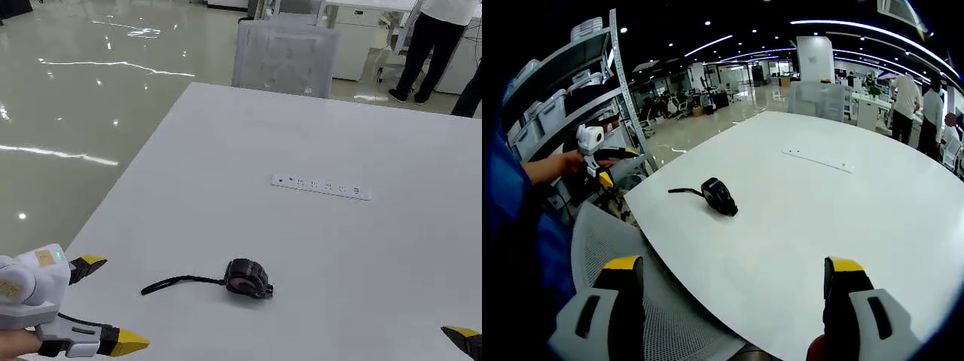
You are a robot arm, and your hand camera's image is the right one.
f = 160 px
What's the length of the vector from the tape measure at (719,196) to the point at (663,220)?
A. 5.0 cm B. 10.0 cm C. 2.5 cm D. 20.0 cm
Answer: D
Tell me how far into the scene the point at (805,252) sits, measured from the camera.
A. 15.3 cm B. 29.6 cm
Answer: B
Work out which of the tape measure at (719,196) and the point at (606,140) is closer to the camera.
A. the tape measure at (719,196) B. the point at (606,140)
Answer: A
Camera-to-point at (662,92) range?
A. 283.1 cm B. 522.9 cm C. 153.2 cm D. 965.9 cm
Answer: B
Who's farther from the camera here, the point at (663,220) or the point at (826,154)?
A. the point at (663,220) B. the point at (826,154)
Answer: B
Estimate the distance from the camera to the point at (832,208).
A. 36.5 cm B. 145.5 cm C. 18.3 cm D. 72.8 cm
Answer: A
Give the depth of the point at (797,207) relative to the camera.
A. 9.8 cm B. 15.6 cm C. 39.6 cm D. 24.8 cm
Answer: C
